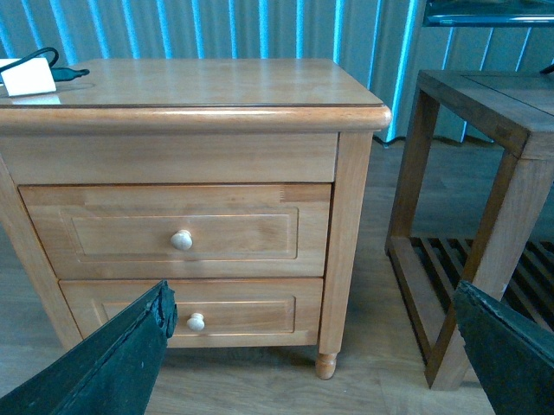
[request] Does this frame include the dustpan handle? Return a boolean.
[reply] false
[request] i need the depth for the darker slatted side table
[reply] roughly 45.4 cm
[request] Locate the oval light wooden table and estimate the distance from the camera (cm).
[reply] not in frame
